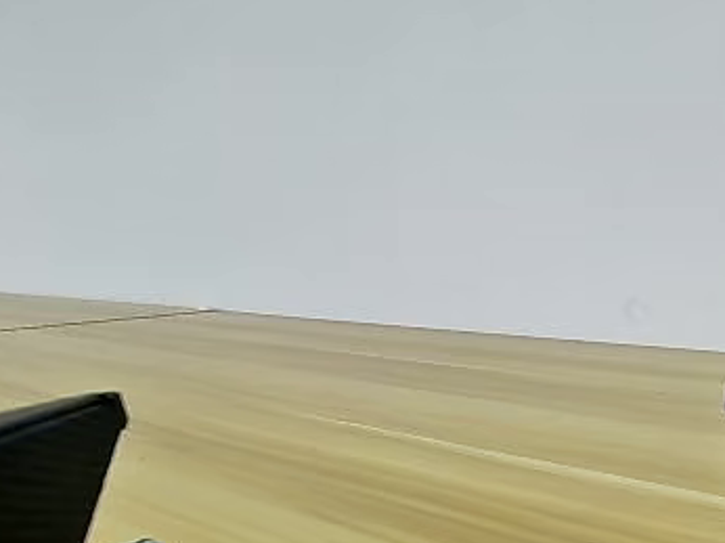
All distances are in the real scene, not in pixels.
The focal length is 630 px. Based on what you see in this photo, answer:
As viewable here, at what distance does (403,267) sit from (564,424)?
0.38m

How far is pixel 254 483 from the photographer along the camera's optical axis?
0.37m

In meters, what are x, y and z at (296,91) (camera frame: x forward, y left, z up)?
(0.827, 0.078, 0.221)

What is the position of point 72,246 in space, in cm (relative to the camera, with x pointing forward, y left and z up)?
(108.1, 45.0, 3.6)

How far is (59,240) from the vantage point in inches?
42.99

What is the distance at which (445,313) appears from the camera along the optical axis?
0.76m

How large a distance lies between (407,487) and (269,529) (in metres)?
0.08

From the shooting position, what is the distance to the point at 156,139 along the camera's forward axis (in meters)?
0.96

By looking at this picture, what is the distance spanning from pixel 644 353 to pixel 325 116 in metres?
0.47

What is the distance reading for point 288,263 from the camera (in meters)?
0.87

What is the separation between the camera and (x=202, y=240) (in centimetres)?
94.4

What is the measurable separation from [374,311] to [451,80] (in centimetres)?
29.1

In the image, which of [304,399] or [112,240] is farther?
[112,240]

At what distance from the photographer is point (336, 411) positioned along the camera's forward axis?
1.582ft

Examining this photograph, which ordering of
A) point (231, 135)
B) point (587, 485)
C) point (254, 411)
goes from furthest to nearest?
point (231, 135), point (254, 411), point (587, 485)

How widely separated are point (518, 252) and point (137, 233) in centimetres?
59.4

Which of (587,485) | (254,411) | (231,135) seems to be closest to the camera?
(587,485)

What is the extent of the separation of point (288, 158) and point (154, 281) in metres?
0.31

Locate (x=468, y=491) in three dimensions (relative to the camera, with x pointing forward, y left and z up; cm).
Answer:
(33.6, -5.8, -12.1)

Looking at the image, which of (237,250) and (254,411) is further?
(237,250)

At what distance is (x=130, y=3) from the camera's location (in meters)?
0.95

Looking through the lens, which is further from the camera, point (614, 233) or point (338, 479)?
point (614, 233)

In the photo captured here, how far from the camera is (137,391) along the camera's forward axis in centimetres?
56.5
